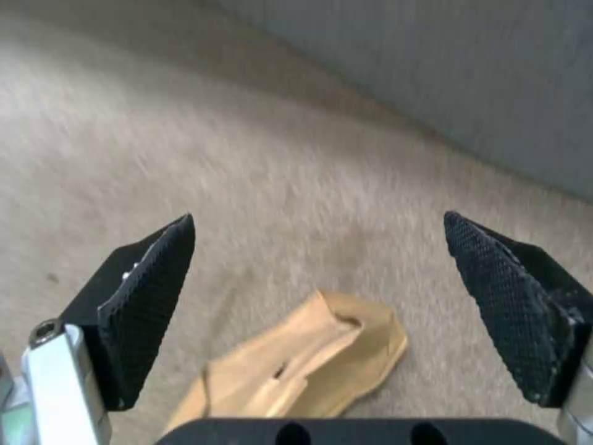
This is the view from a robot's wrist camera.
Is point (102, 107) further back in the scene than point (411, 309)?
Yes.
how far away is point (396, 143) from the camera in this shot
35.1 cm.
For this image, determine the depth of point (210, 212).
32.2 cm.
Estimate the distance from the camera to point (385, 342).
26.5 cm.
